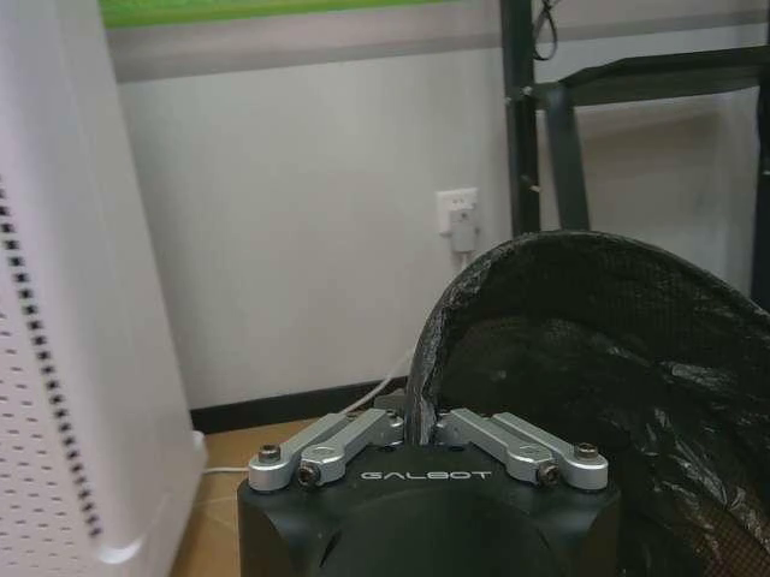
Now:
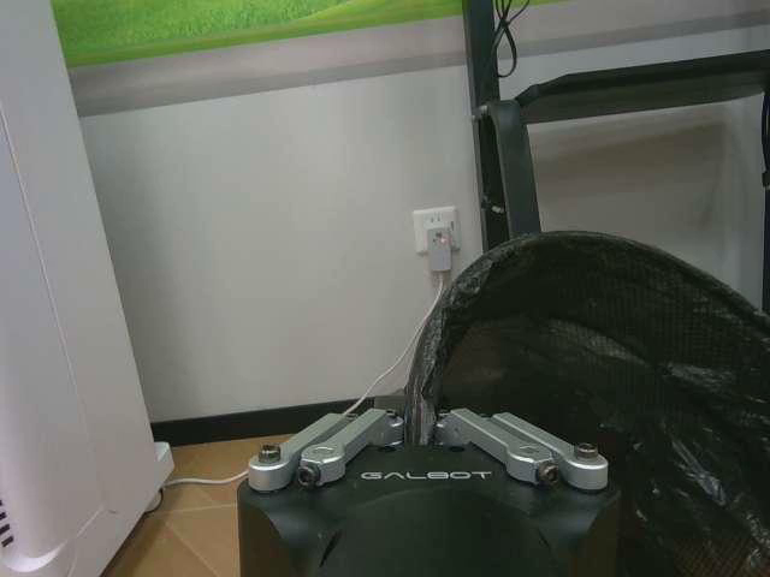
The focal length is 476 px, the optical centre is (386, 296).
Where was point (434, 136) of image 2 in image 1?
[458, 118]
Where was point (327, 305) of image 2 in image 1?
[350, 287]
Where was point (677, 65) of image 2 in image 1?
[715, 55]
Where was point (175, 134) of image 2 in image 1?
[192, 107]
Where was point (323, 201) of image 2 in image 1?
[347, 181]
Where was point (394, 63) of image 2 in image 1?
[420, 43]
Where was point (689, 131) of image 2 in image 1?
[689, 120]
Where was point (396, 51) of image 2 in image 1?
[423, 31]
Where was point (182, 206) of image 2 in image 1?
[198, 184]
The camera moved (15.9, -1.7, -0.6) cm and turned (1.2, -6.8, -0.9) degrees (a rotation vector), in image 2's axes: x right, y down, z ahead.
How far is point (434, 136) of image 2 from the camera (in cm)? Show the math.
Same point in image 1: (458, 118)
Lens distortion: small
Without the rotation = (458, 118) rotated by (-1.2, 6.8, 0.9) degrees = (519, 126)
Shift in x = 519 − 434 = 85 px
Pixels from centre = 519 − 386 = 133 px
Depth = (focal length × move right − pixels from centre × move ahead) ÷ shift = (476 × 15.9 − 133 × (-0.6)) ÷ 85 = (7568.4 − (-79.8)) ÷ 85 = 7648.2 ÷ 85 = 90.0 cm
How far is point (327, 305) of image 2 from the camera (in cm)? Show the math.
Same point in image 1: (350, 287)
Lens distortion: small
Without the rotation = (350, 287) rotated by (-1.2, 6.8, 0.9) degrees = (407, 297)
Shift in x = 407 − 327 = 80 px
Pixels from centre = 407 − 386 = 21 px
Depth = (focal length × move right − pixels from centre × move ahead) ÷ shift = (476 × 15.9 − 21 × (-0.6)) ÷ 80 = (7568.4 − (-12.6)) ÷ 80 = 7581 ÷ 80 = 94.8 cm
